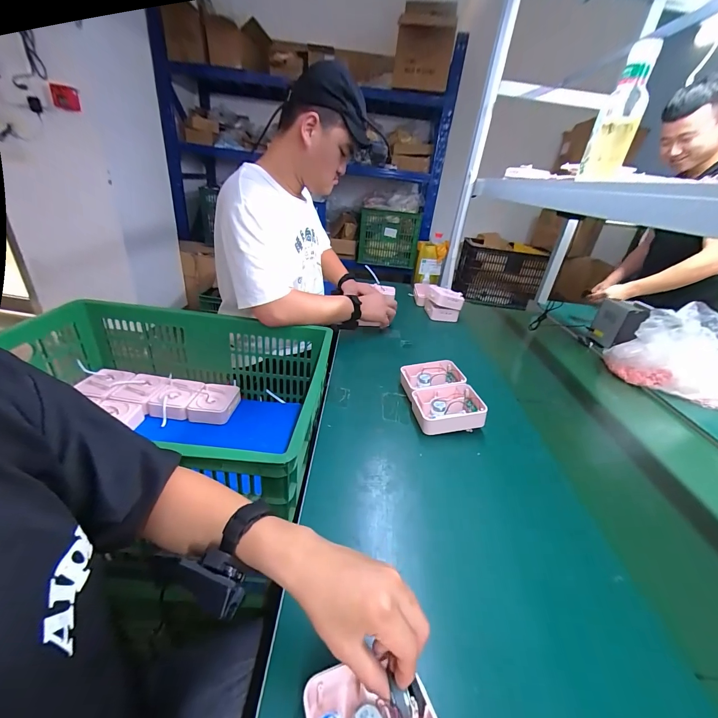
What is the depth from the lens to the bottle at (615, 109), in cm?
61.1
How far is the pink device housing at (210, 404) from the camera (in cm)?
87.6
